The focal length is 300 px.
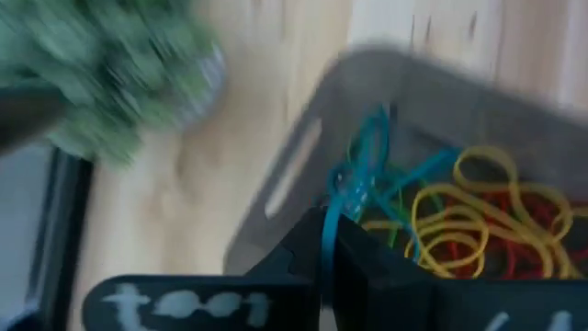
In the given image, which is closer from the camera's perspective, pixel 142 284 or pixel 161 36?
pixel 142 284

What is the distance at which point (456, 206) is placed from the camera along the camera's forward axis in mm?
178

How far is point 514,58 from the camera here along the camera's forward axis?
182mm

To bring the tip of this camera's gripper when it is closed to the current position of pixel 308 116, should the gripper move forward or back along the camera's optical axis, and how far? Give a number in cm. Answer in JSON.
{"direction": "forward", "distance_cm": 2.9}

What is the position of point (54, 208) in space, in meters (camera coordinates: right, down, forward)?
(-0.228, 0.038, 0.279)

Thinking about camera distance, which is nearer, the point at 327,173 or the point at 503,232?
the point at 503,232

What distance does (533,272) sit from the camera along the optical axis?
6.26 inches

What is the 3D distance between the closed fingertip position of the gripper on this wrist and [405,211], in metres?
0.097

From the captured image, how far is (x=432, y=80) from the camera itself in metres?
0.132

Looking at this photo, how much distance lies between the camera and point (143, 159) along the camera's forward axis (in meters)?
0.269

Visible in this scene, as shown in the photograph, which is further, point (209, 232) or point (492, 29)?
point (209, 232)

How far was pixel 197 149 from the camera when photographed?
25.1cm

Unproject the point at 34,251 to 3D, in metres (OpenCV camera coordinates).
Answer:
(-0.257, 0.081, 0.290)

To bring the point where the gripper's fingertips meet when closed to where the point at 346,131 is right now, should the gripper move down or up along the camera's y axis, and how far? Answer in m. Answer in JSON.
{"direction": "up", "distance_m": 0.044}

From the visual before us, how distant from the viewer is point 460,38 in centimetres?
19.3

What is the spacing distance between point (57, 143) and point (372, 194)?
190 millimetres

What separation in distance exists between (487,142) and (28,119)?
250 mm

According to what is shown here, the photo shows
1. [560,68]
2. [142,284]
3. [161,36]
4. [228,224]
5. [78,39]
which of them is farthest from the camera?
[228,224]

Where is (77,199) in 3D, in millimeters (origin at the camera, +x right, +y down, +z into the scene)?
(-205, 29, 277)

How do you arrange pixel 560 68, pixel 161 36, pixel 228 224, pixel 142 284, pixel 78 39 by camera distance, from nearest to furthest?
1. pixel 142 284
2. pixel 78 39
3. pixel 161 36
4. pixel 560 68
5. pixel 228 224

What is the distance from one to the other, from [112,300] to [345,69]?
12.7 centimetres

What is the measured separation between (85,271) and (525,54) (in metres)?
0.392

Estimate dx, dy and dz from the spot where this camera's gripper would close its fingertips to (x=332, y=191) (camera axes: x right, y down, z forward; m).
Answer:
(0.015, -0.003, 0.098)

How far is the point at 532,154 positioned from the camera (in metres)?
0.175

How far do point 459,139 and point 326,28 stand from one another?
12.5 cm

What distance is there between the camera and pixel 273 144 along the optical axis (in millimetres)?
230
